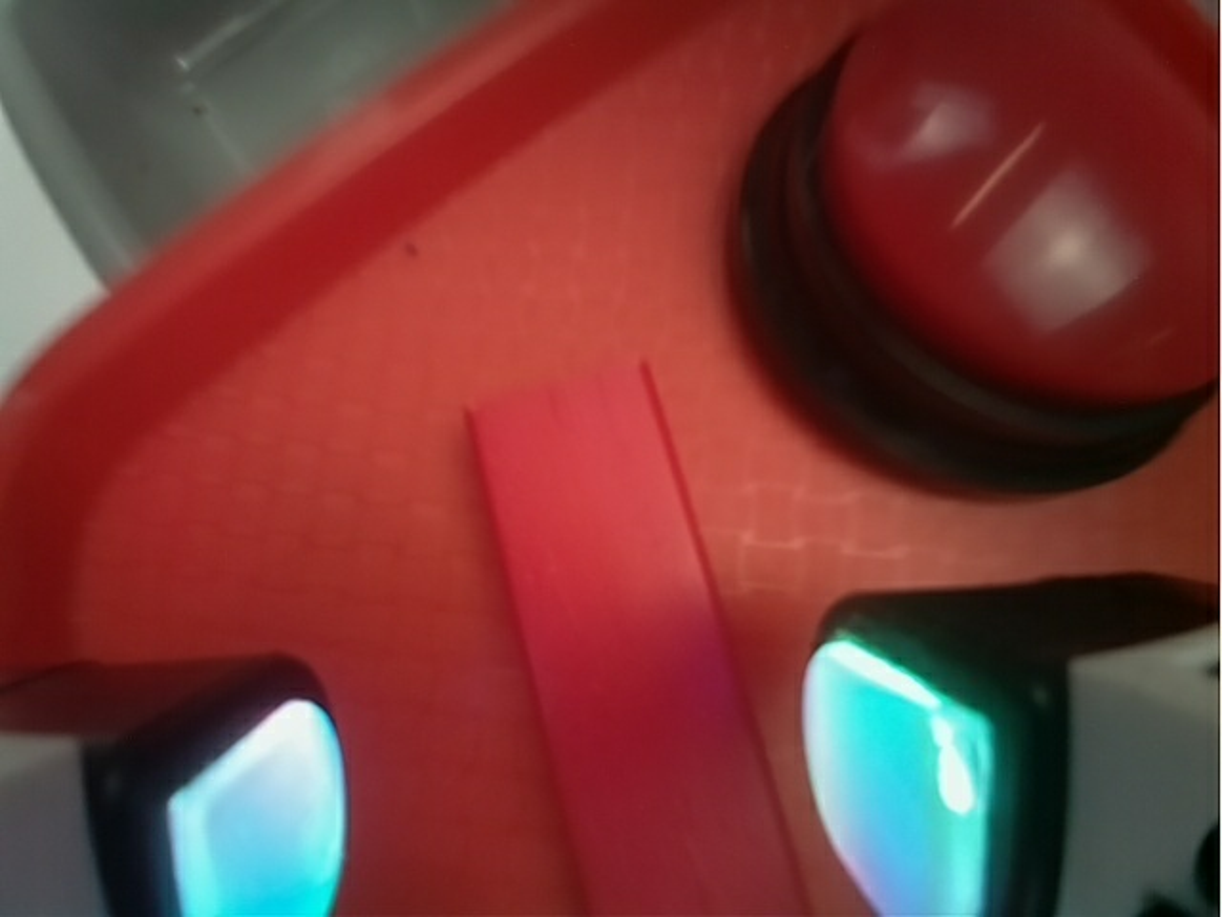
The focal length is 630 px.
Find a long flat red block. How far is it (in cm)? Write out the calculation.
Position in the image: (611, 633)
Edge pixels: (535, 684), (721, 633)
Span in the image = √((721 - 535)² + (684 - 633)²) = 193 px
True span ≈ 2.7 cm
Distance = focal length × true span / span in the image = 630 × 2.7 / 193 = 8.8 cm
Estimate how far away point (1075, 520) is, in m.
0.101
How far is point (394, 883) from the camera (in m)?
0.094
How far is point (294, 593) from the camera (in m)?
0.104
